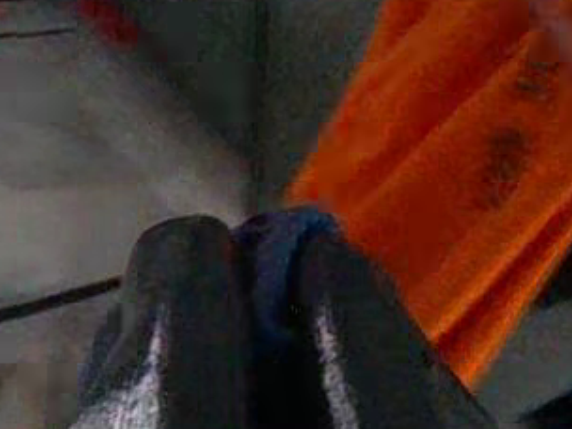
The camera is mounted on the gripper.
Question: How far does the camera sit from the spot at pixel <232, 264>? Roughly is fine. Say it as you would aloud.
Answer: eighty-one millimetres

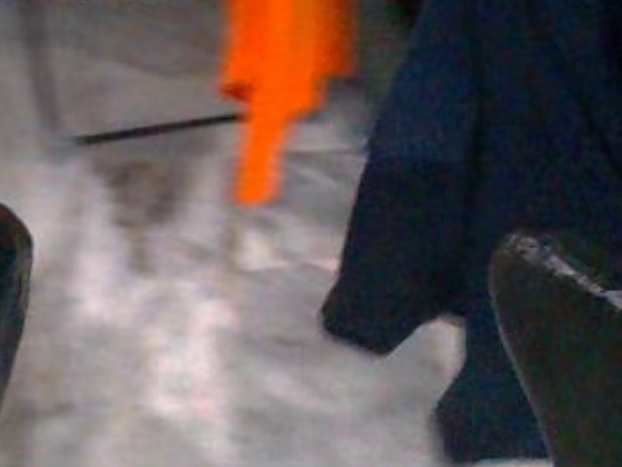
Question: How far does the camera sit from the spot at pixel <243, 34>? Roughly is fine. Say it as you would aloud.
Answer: nine hundred nine millimetres

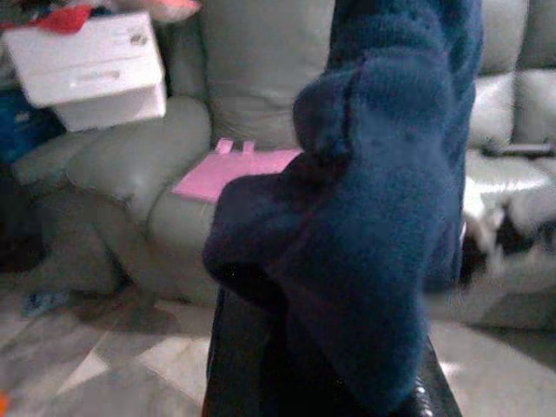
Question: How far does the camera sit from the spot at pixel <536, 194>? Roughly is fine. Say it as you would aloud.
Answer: two hundred eighty-six millimetres

